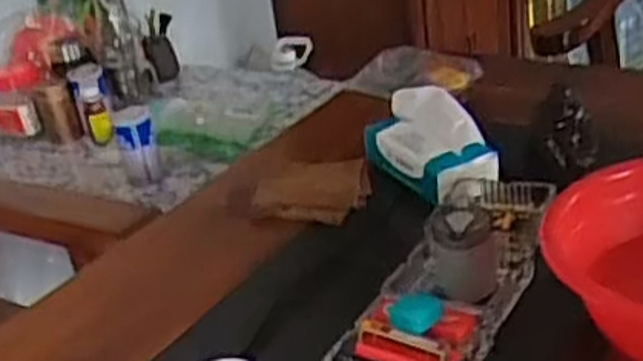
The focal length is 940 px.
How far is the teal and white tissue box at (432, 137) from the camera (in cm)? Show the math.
Edge pixels: (391, 96), (498, 178)
Physical span ≈ 16.6 cm
Span in the image = sqrt((498 - 391)^2 + (178 - 96)^2) = 135 px
Depth = focal length * physical span / span in the image = 940 * 16.6 / 135 = 115.6 cm
